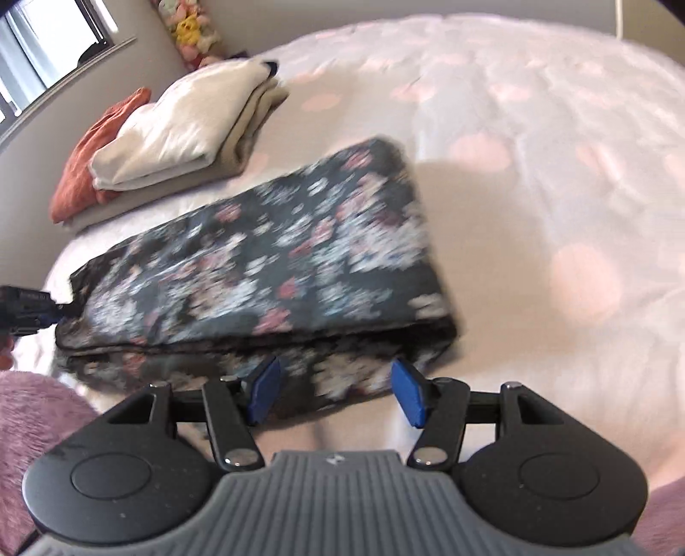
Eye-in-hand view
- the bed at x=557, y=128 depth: 28.9 centimetres
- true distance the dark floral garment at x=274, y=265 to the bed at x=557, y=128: 36.4 centimetres
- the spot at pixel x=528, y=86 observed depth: 35.5 centimetres
